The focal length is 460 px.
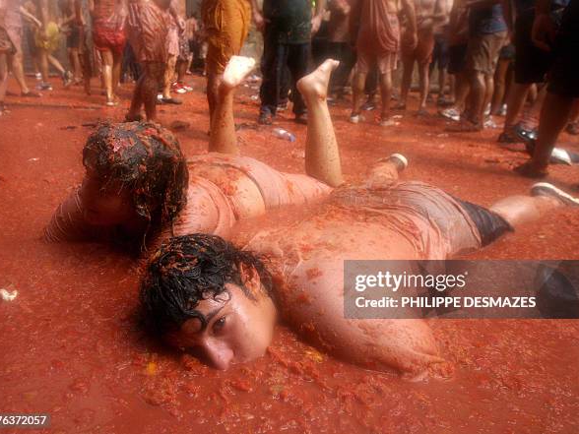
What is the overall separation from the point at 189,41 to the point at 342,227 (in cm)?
1004

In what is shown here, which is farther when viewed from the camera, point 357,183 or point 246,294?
point 357,183

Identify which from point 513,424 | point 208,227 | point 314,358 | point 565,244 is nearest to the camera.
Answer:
point 513,424

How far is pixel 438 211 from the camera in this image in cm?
218

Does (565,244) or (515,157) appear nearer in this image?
(565,244)

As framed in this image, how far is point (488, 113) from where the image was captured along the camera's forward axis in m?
6.47

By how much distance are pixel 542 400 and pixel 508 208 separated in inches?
53.7

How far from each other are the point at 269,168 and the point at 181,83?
22.8 feet

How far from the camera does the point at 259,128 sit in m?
5.23

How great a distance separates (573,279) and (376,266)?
37.8 inches

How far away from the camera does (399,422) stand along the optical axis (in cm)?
140

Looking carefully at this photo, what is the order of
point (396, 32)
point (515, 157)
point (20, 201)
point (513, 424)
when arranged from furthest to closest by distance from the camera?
point (396, 32) → point (515, 157) → point (20, 201) → point (513, 424)

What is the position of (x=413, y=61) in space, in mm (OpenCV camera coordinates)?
(1754, -2208, 6527)

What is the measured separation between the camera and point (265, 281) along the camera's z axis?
1762 millimetres

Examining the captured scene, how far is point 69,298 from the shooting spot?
1963 millimetres

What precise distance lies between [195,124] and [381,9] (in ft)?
8.25

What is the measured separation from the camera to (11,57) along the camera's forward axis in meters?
6.77

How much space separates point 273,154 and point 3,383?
3.12 m

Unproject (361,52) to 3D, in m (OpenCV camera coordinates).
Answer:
(0.86, -1.94, 5.43)

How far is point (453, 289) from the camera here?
1.98 metres

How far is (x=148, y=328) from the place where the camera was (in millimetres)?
1759

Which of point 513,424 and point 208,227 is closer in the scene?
point 513,424

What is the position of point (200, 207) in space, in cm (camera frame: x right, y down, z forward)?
(-41, -5, 214)
